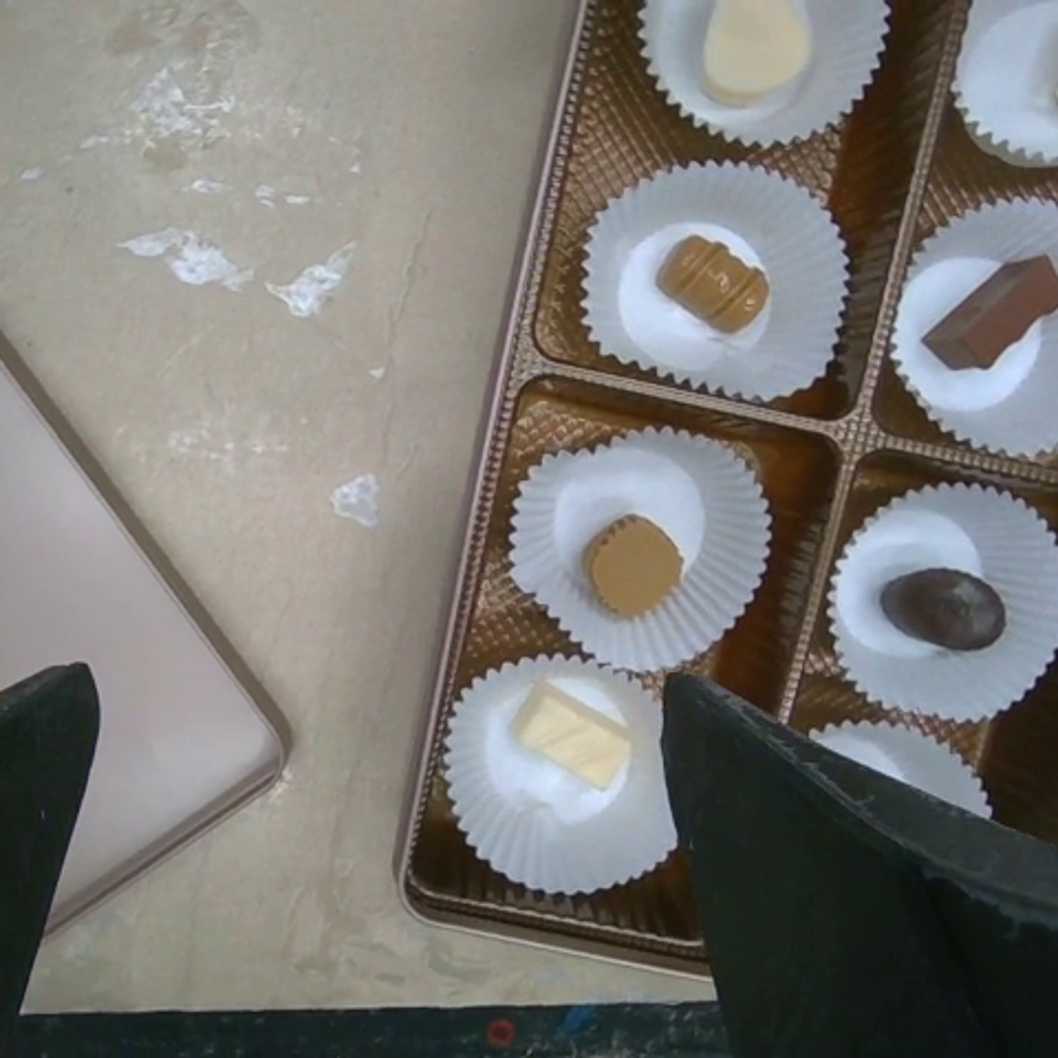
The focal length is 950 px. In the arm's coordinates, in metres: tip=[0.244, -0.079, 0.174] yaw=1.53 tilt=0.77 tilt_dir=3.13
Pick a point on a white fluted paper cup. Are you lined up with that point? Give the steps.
White fluted paper cup: at (633, 331)
Spot straight below the gripper: (408, 569)
Error right in the picture ~ 0.069 m
Error up in the picture ~ 0.077 m
Picture right, in the arm's axes = (cos(yaw), sin(yaw)) = (cos(1.53), sin(1.53)) = (0.041, 0.999)
Picture up, in the arm's axes = (-sin(yaw), cos(yaw)) = (-0.999, 0.041)
Move = error right * picture right + error up * picture up = 0.069 * (0.041, 0.999) + 0.077 * (-0.999, 0.041) = (-0.074, 0.072) m
Target = tip + move = (0.244, -0.079) + (-0.074, 0.072) = (0.170, -0.007) m
Distance to move = sqrt((-0.074)**2 + 0.072**2) = 0.103 m
Lined up (within 0.02 m)? 0.103 >= 0.02, so no
